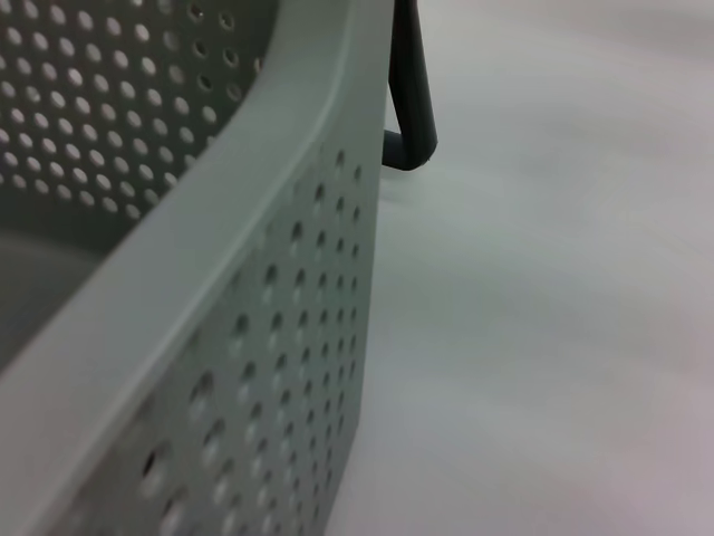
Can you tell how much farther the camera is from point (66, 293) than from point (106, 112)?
The gap is 1.7 inches.
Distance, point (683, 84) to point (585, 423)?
Approximately 9.8 inches.
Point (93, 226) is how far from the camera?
It's about 10.4 inches away.
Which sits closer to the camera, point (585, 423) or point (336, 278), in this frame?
Point (336, 278) is nearer the lens.
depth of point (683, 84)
The depth is 15.3 inches.
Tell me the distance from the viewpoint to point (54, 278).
10.7 inches, roughly.
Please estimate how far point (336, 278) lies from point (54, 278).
Close to 7.0 inches.
